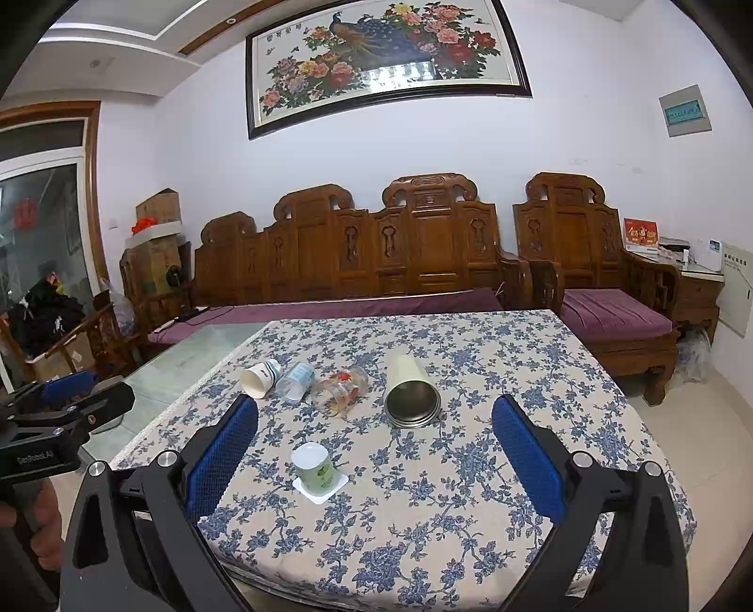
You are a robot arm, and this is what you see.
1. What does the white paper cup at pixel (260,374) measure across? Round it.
approximately 6 centimetres
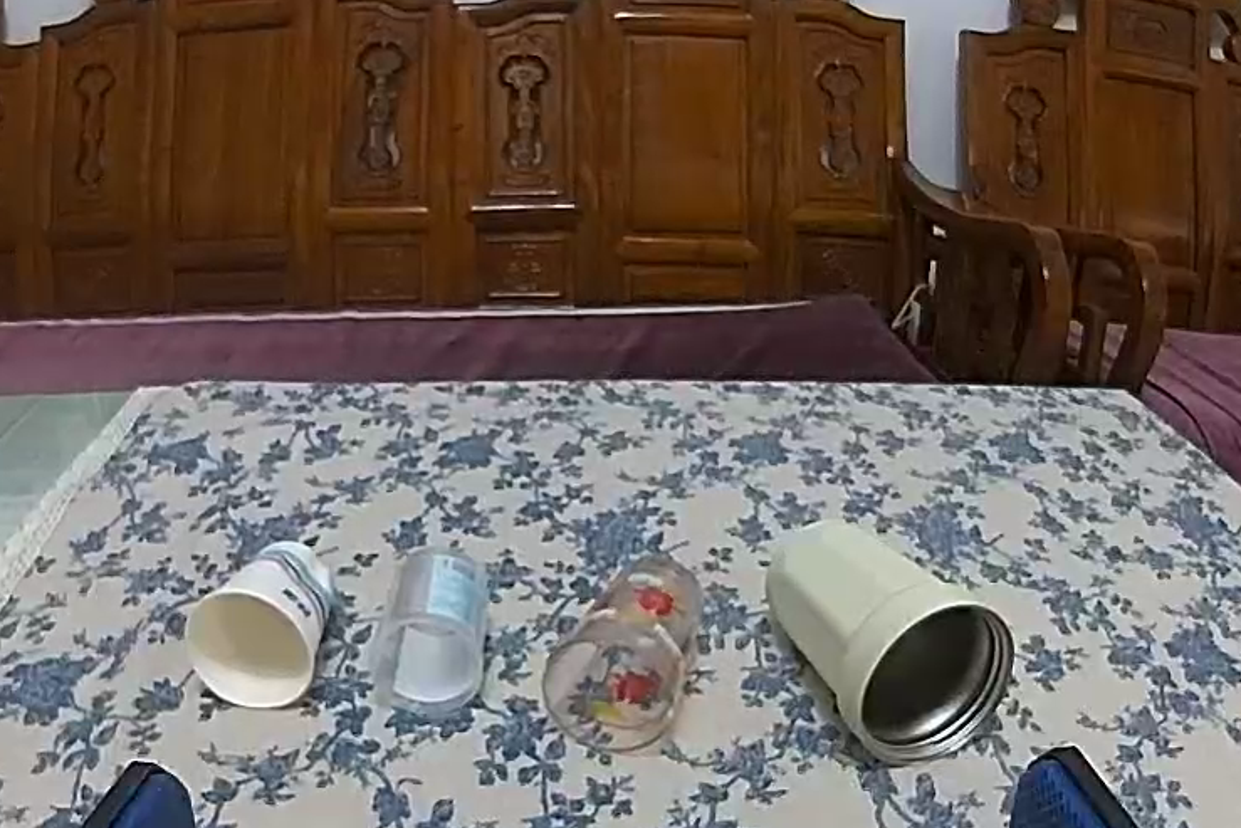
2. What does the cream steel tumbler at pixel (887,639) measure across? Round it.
approximately 8 centimetres
